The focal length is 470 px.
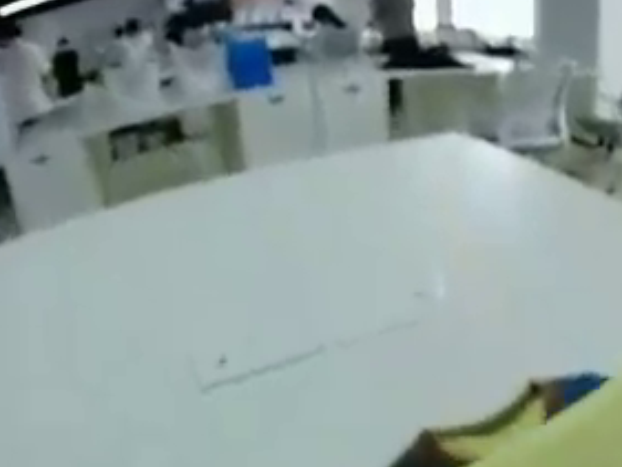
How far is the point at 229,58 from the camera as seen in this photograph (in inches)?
89.38

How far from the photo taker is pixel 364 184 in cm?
84.9

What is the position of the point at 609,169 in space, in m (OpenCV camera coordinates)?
(2.270, -0.581, 3.100)

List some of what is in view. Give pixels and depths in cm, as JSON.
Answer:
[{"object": "white table", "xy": [25, 452], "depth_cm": 35.3}]

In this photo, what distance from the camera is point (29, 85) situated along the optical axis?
344.9 cm

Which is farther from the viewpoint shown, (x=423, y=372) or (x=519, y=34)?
(x=519, y=34)

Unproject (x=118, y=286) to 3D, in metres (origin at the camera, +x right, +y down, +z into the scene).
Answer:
(-0.268, 0.066, 0.614)

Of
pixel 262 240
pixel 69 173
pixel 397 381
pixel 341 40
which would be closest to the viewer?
pixel 397 381

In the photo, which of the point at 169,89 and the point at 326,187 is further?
the point at 169,89

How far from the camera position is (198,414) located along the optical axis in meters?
0.387

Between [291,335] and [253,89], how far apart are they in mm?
1936

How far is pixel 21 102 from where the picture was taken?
3442mm

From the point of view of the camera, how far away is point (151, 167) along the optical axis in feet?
13.085

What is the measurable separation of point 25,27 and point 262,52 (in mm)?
5114

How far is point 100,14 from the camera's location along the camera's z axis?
559.3cm

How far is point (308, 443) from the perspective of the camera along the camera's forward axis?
34.8 centimetres

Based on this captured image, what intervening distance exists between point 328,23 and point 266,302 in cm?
422.2

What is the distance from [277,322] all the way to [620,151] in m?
3.794
